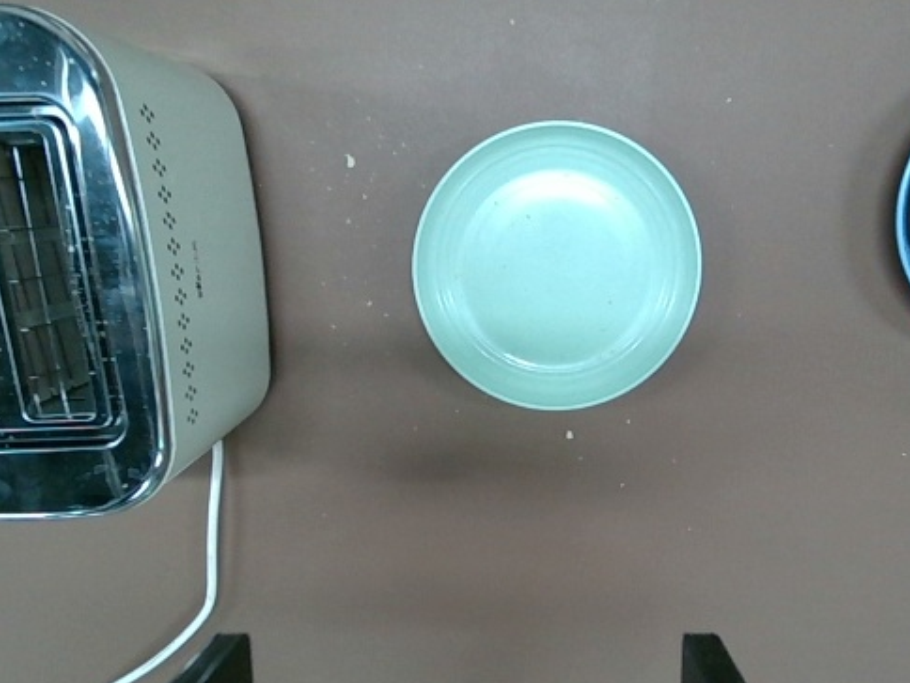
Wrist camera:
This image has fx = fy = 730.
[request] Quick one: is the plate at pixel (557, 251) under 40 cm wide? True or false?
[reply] true
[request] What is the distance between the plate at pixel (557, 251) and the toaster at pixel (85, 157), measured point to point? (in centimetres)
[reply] 29.4 cm
